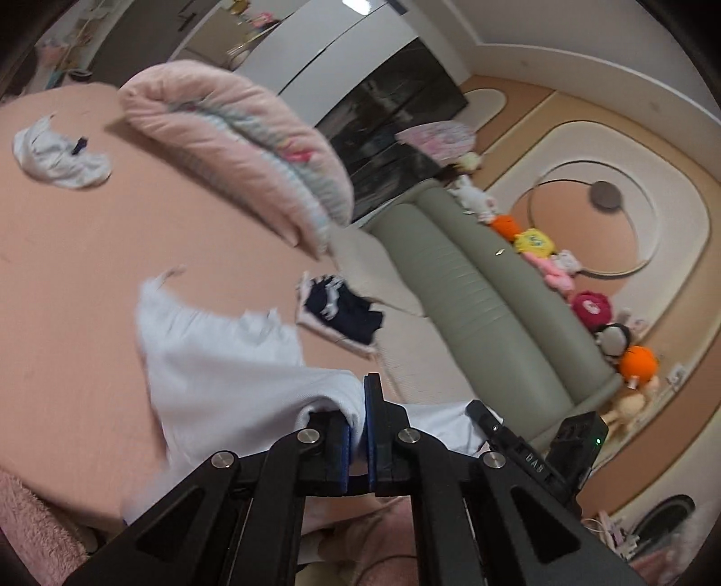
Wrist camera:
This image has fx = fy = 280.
Prompt: Based on this photo, what's the distance between the spot at 180,131 and the spot at 209,275, in centimeters? Reply in plain English.
Response: The spot at 180,131 and the spot at 209,275 are 49.0 centimetres apart.

Prompt: Tell me by how much the spot at 566,258 is farther from the camera than the spot at 209,275. I need it in centimeters. Reply in plain English.
Response: The extra depth of the spot at 566,258 over the spot at 209,275 is 45.2 centimetres.

Prompt: The spot at 387,167 — depth, in centimeters? Reply in plain English.
Response: The spot at 387,167 has a depth from the camera of 219.6 centimetres.

Prompt: Let me know the depth of the spot at 541,313. I need it in centimeters. Reply in plain English.
Response: From the viewpoint of this photo, the spot at 541,313 is 90.7 centimetres away.

